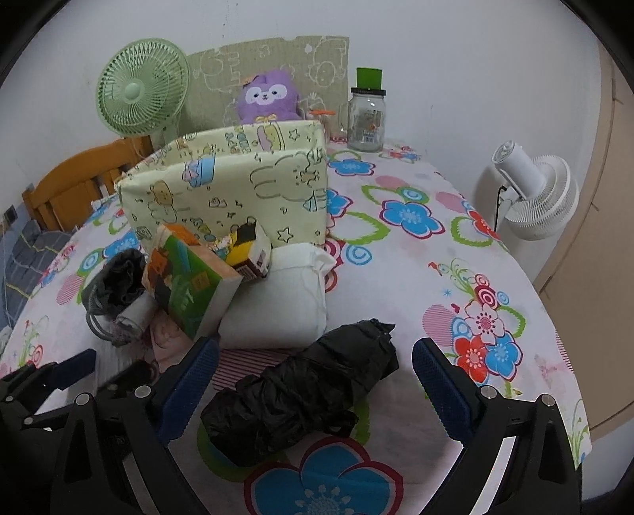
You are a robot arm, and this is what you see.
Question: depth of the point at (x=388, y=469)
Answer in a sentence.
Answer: The point at (x=388, y=469) lies at roughly 0.099 m from the camera.

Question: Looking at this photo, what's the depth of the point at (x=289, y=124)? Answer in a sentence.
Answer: Looking through the camera, the point at (x=289, y=124) is about 0.268 m away.

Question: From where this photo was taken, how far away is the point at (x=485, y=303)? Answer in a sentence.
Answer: In camera coordinates, the point at (x=485, y=303) has a depth of 0.180 m.

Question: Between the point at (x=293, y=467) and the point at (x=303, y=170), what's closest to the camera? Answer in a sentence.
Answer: Measured from the camera, the closer of the point at (x=293, y=467) and the point at (x=303, y=170) is the point at (x=293, y=467).

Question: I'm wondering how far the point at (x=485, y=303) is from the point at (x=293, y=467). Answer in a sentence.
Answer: The direct distance between the point at (x=293, y=467) and the point at (x=485, y=303) works out to 0.199 m.

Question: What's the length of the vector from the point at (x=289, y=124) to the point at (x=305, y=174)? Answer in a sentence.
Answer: Going straight from the point at (x=289, y=124) to the point at (x=305, y=174) covers 0.152 m.

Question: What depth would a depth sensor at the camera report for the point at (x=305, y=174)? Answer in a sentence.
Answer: Measured from the camera, the point at (x=305, y=174) is 0.170 m away.

